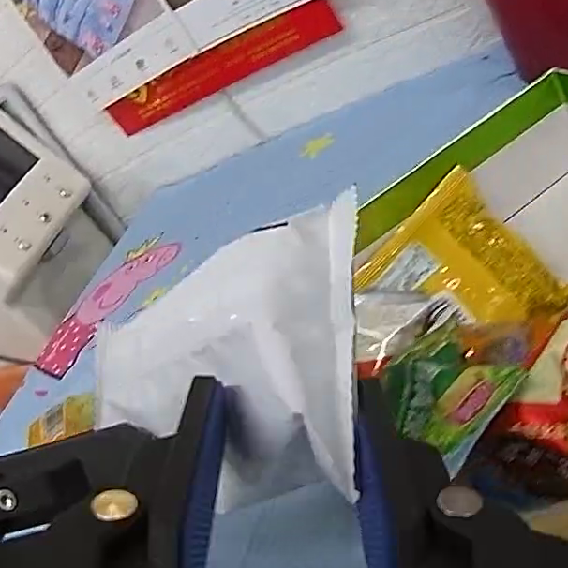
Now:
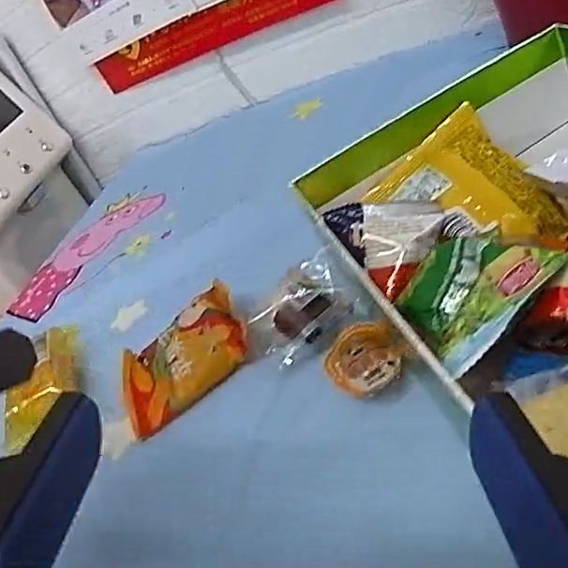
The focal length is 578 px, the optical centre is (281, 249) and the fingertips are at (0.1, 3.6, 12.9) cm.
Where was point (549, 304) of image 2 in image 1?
[509, 419]
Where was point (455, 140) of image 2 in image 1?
[445, 212]
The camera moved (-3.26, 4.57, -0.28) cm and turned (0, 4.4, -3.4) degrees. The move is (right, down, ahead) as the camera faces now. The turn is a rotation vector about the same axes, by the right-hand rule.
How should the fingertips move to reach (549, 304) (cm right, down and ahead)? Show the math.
Same point in image 1: (509, 419)
Lens distortion: too large to triangulate
Depth ≈ 18.4 cm
Right of the camera ≈ 9.3 cm
Down from the camera ≈ 1.9 cm
From the fingertips = (right, down, depth) - fingertips = (9.3, 1.9, 18.4) - (0.1, 3.6, 12.9) = (9.2, -1.7, 5.5) cm
If I closed now, would that point be between the fingertips? no
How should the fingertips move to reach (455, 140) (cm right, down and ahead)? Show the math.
Same point in image 1: (445, 212)
Lens distortion: small
Corrected for the turn = (445, 212) rotated by (0, -4.4, 3.4) degrees = (400, 221)
Shift in y = 221 - 140 = 81 px
Pixels from centre = 221 - 249 = -28 px
Depth = (focal length × move down - pixels from centre × move ahead) / shift = (578 × 4.57 - (-28) × (-0.28)) / 81 = (2641.46 - 7.84) / 81 = 2633.62 / 81 = 32.5 cm
Right of the camera ≈ 10.2 cm
Down from the camera ≈ -6.4 cm
From the fingertips = (right, down, depth) - fingertips = (10.2, -6.4, 32.5) - (0.1, 3.6, 12.9) = (10.1, -10.0, 19.6) cm
If I closed now, would that point be between the fingertips? no
